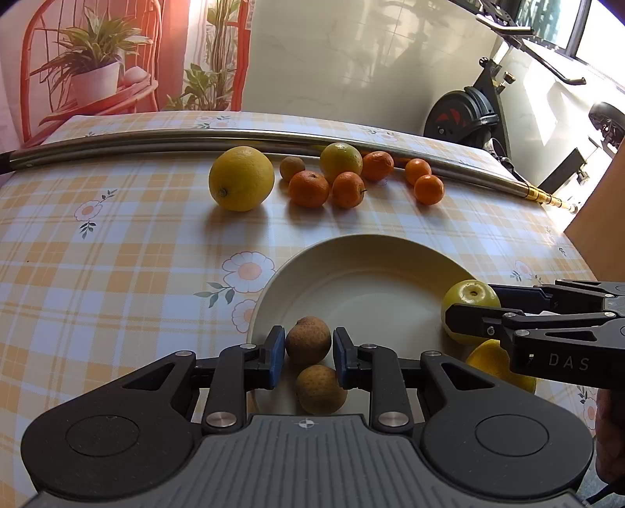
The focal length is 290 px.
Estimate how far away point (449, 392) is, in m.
0.07
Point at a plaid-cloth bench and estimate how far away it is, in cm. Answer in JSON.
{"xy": [117, 242], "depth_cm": 20.5}
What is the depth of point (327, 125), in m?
0.44
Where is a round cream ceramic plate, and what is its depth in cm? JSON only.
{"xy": [343, 250], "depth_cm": 21.4}
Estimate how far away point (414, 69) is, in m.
1.19
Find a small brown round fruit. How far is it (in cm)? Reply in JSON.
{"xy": [307, 340], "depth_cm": 14.5}
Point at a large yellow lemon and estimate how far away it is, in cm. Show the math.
Location: (241, 177)
Opposite edges: (208, 179), (274, 179)
Apparent size = 274 - 208 = 66 px
True size: about 5.4 cm
Depth = focal length * true size / apparent size = 290 * 5.4 / 66 = 23.7 cm
